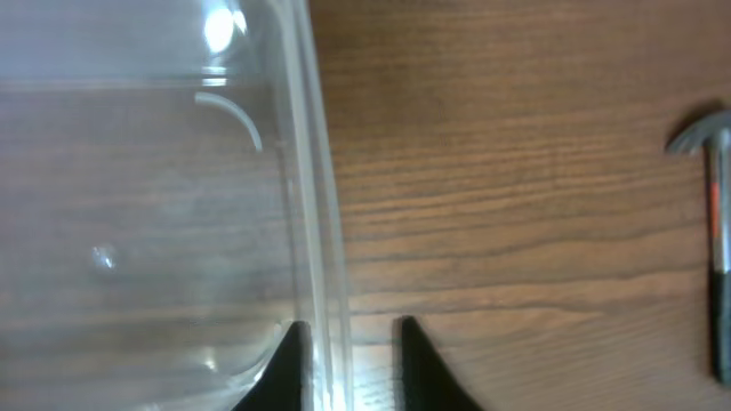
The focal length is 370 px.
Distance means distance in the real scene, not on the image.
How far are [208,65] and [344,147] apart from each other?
0.076 metres

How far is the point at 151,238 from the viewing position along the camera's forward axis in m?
0.178

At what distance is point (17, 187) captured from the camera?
165 millimetres

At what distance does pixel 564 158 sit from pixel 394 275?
12.3 cm

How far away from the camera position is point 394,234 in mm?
202

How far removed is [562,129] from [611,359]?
0.152 metres

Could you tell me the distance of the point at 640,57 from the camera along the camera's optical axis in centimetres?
22.3

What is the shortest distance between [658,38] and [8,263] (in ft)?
1.208

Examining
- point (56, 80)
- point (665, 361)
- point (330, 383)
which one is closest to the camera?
point (56, 80)

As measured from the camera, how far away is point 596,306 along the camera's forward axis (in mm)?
232

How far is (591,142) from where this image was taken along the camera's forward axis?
0.725 ft

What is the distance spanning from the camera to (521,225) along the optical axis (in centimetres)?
21.6

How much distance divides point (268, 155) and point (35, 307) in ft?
0.420

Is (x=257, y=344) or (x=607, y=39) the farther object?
(x=607, y=39)

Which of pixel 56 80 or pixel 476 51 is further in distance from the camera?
pixel 476 51

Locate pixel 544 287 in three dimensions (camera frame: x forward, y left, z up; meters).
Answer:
(0.223, -0.106, -0.049)

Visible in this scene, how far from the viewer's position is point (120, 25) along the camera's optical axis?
16.8 centimetres

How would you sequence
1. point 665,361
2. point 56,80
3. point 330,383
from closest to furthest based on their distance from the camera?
point 56,80 → point 330,383 → point 665,361

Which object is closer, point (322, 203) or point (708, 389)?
point (322, 203)

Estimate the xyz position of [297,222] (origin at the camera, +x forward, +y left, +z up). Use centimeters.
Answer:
(19.1, 3.6, -0.8)

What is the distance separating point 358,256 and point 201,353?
9.3cm

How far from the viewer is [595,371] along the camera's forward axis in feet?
0.772

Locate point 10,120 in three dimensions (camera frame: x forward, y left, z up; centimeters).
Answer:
(16.2, 15.8, 3.8)
